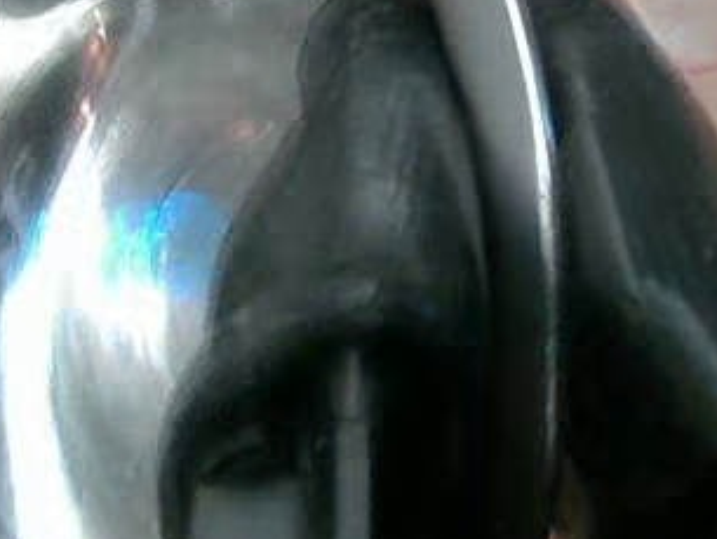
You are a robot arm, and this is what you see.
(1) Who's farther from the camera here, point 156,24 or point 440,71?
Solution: Point 156,24
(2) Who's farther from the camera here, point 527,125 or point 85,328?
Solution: Point 85,328
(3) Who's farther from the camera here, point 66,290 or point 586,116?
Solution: Point 66,290
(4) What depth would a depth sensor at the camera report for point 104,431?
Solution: 14.7 cm
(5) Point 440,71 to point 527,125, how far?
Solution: 0.8 cm
